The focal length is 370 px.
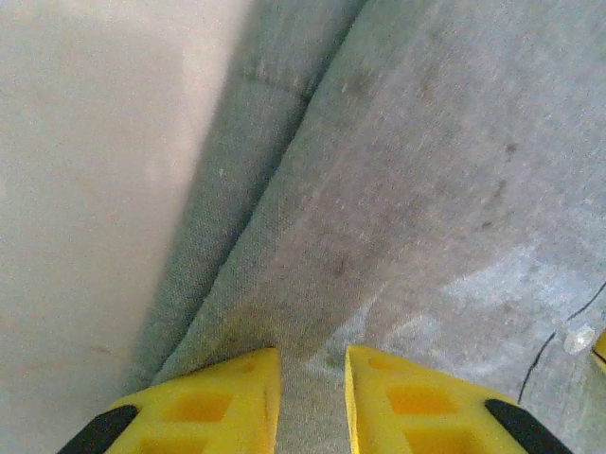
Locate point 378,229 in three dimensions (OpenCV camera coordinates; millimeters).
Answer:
(20, 1, 97)

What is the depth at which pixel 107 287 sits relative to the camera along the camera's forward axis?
2.60 inches

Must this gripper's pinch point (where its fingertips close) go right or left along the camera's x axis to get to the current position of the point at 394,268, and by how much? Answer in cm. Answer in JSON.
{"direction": "right", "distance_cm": 2.4}

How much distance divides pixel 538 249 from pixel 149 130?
0.402 feet

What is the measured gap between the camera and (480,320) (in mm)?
126

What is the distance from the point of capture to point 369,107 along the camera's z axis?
83 millimetres

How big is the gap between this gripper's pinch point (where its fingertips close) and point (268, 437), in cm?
1.9

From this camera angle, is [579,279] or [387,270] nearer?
[387,270]

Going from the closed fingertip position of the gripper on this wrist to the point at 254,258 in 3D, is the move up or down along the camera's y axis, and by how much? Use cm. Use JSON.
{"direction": "up", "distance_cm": 2.8}

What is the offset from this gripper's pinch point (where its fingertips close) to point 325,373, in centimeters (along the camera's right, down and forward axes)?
(0.5, 0.6, 1.1)

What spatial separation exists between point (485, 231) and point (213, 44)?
9.0cm

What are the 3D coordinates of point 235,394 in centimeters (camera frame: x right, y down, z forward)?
(-1.3, 3.1, 6.8)

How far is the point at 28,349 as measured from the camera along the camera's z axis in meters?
0.063

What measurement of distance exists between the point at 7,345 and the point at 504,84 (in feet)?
0.405

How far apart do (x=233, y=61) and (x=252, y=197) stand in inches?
1.05

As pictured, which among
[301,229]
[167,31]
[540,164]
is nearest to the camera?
[167,31]

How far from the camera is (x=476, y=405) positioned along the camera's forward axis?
0.063 m

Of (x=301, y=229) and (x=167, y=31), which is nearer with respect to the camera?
(x=167, y=31)

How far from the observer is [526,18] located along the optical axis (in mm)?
93

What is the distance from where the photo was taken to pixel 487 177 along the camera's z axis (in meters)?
0.105

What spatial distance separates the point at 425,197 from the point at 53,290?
0.283ft

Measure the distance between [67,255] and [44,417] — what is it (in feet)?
0.107

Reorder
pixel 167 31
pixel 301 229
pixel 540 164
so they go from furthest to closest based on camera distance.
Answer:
pixel 540 164, pixel 301 229, pixel 167 31

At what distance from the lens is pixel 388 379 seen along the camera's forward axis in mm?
73

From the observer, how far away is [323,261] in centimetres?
9.2

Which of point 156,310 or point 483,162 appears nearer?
point 156,310

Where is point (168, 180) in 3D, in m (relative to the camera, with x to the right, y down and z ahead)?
(-0.024, -0.008, 0.066)
